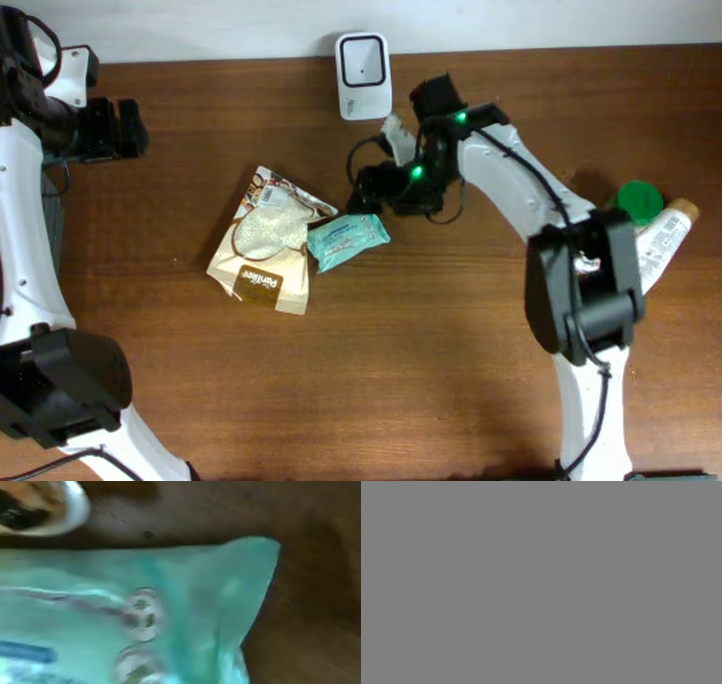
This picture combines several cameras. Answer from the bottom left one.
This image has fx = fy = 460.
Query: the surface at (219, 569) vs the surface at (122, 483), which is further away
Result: surface at (122, 483)
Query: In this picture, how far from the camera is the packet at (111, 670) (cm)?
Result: 12.3
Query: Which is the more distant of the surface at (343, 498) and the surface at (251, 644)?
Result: surface at (251, 644)
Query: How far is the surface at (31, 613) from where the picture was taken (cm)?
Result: 13.8
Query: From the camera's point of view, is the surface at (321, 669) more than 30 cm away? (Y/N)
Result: N
